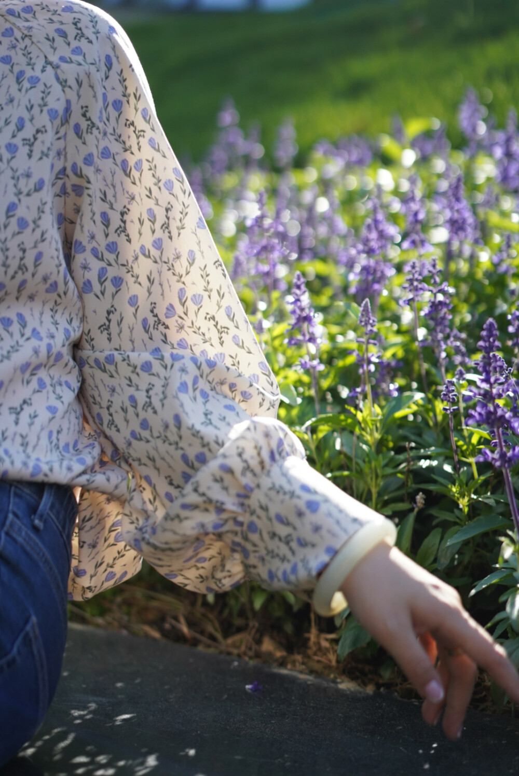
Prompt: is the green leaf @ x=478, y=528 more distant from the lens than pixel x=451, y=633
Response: yes

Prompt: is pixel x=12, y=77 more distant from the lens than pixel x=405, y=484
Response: no

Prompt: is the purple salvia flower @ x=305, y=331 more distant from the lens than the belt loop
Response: yes

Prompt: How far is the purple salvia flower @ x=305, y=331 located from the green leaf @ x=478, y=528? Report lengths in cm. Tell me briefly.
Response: roughly 33.0 centimeters

